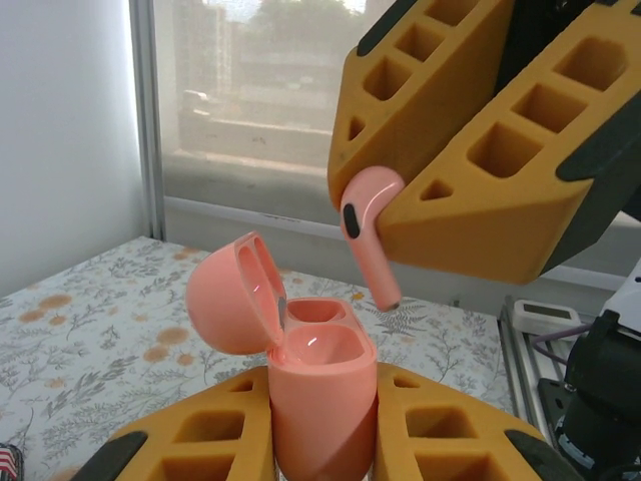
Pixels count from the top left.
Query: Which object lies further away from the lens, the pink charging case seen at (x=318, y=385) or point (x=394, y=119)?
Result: It's point (x=394, y=119).
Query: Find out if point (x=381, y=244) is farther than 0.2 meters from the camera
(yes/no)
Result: No.
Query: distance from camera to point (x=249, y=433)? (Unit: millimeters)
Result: Estimated at 65 millimeters.
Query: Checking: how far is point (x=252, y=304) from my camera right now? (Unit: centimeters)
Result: Maybe 6.8 centimeters.
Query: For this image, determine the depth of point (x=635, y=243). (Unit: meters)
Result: Its depth is about 0.657 meters.
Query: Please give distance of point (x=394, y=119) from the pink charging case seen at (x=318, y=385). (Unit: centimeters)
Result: It's about 6.0 centimeters.
